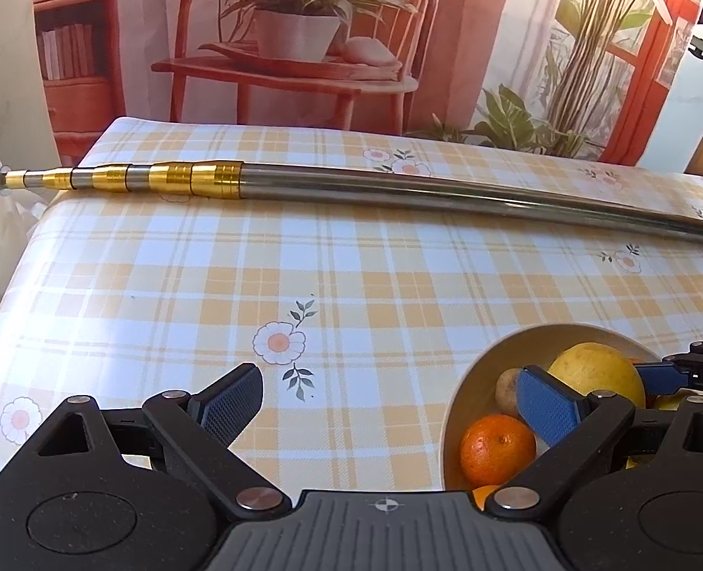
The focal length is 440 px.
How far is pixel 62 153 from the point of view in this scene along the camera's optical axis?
2.513ft

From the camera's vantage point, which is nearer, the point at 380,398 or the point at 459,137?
the point at 380,398

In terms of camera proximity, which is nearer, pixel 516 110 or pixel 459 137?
pixel 516 110

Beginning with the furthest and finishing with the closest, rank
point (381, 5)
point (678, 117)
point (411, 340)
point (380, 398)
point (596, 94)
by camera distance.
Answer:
1. point (678, 117)
2. point (596, 94)
3. point (381, 5)
4. point (411, 340)
5. point (380, 398)

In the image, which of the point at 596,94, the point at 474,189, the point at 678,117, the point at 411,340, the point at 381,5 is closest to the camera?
the point at 411,340

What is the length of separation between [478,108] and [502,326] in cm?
57.3

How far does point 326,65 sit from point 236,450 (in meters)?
0.645

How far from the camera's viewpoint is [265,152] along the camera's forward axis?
1.326ft

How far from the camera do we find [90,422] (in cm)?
8.1

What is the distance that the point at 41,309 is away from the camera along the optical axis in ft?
0.807

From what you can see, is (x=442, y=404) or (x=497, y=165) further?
(x=497, y=165)

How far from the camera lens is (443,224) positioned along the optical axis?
35.6 cm

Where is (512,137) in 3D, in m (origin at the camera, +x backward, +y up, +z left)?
(-0.753, 0.280, -0.301)

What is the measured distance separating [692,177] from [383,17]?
1.915ft

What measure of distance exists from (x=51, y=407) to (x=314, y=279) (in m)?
0.192

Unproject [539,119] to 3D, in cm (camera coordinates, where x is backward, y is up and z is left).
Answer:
(-71.9, 30.8, -34.6)

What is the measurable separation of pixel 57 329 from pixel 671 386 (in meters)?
0.373

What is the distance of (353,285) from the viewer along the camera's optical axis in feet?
0.976

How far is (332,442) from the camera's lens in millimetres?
219

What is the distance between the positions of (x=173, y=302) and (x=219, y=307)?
3.2 cm

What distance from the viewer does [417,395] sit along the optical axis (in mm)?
243

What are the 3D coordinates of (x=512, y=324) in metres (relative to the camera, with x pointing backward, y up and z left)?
(-0.289, -0.028, -0.111)

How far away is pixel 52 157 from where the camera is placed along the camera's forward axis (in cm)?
79.4
